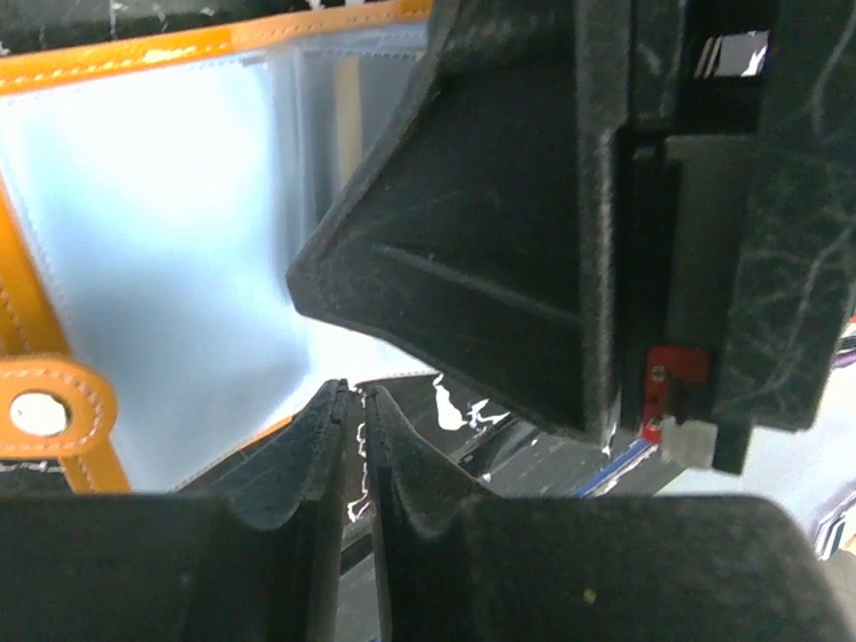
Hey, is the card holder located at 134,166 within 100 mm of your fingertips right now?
yep

